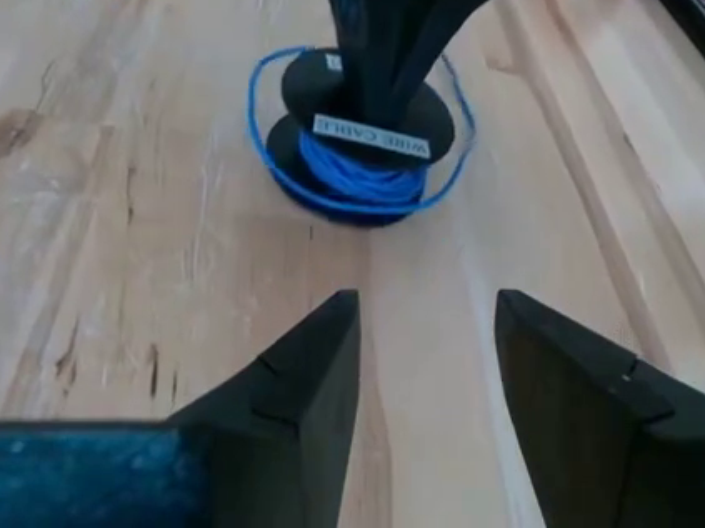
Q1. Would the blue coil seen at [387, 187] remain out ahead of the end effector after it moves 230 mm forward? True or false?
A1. false

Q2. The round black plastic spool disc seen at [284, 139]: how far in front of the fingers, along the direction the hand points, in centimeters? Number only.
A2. 11.5

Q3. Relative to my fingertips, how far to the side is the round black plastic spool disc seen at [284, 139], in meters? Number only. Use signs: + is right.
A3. -0.049

